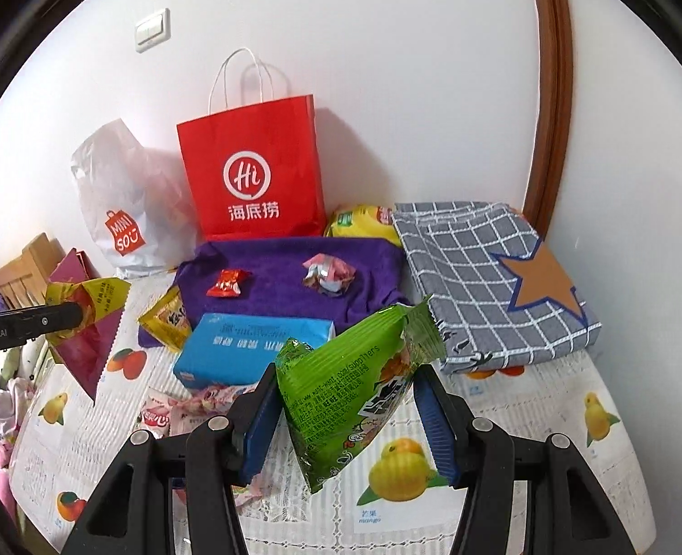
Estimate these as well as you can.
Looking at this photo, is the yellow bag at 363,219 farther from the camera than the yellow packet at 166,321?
Yes.
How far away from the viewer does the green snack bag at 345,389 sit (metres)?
0.080
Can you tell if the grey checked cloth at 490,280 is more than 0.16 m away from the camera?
Yes.
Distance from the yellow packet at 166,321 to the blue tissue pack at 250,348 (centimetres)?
12.4
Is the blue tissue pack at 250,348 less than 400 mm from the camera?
Yes.
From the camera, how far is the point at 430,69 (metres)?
0.390
